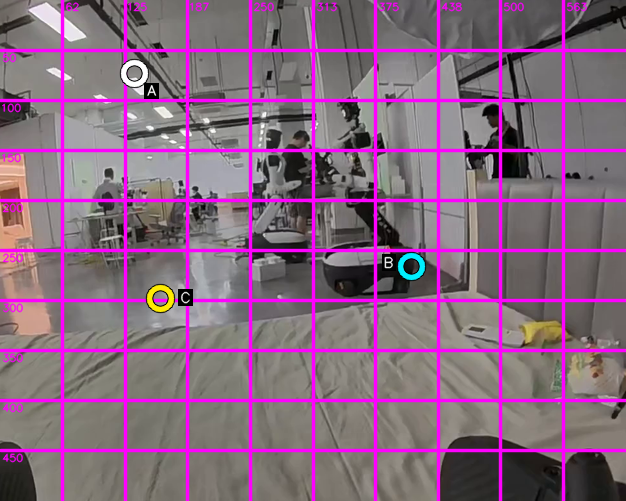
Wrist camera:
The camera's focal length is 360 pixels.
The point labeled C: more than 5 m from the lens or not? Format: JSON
{"answer": false}

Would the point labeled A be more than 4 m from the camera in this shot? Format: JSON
{"answer": true}

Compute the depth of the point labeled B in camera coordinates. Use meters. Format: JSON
{"answer_m": 2.79}

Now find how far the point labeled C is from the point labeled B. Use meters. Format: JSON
{"answer_m": 2.26}

